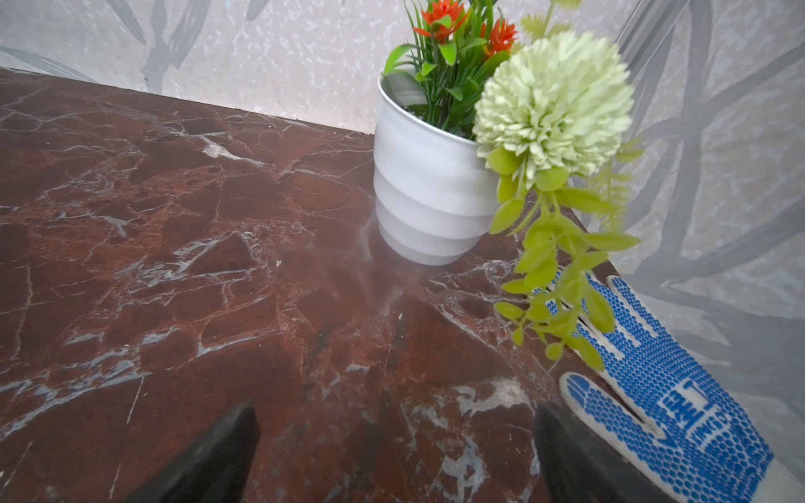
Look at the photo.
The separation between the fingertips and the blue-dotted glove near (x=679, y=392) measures 0.242 metres.
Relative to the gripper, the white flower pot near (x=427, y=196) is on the right.
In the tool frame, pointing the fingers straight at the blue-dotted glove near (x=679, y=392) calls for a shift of 0.211 metres right and 0.090 metres down.
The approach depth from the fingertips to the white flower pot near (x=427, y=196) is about 0.121 metres.
